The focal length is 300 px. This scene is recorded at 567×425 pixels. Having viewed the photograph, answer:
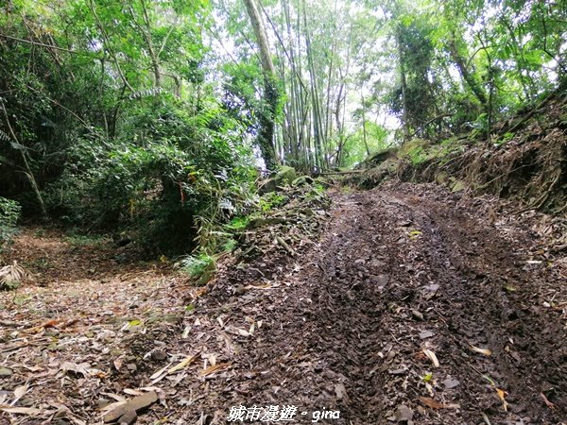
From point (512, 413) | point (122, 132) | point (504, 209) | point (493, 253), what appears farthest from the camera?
point (122, 132)

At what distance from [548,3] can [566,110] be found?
1289mm

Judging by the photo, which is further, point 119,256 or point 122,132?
point 122,132

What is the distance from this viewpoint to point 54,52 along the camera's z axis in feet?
22.4

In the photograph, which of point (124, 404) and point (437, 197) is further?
point (437, 197)

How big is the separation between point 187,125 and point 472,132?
17.8ft

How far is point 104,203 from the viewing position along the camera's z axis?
6.14 metres

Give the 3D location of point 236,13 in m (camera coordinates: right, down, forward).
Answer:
(-1.78, -7.56, 11.50)

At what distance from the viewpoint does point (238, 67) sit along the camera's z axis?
7.93m

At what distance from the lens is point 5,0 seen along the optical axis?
5766 millimetres

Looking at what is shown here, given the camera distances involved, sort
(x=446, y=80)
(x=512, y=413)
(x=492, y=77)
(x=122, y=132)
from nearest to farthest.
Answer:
(x=512, y=413), (x=492, y=77), (x=122, y=132), (x=446, y=80)

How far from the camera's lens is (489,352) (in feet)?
5.65

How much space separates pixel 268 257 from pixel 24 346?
74.4 inches

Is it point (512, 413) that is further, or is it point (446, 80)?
point (446, 80)

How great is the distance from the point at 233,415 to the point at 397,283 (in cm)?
160

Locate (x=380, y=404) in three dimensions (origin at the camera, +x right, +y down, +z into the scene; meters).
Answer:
(0.46, 0.92, 1.45)

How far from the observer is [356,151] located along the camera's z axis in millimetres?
18453

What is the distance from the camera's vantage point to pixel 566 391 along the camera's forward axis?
1.45 metres

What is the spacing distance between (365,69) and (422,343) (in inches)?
561

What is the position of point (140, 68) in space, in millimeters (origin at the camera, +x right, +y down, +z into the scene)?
(-3273, -3295, 6918)

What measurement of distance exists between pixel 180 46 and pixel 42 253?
5503 mm

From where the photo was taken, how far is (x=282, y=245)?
321 centimetres

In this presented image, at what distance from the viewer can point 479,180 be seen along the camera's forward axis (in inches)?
176
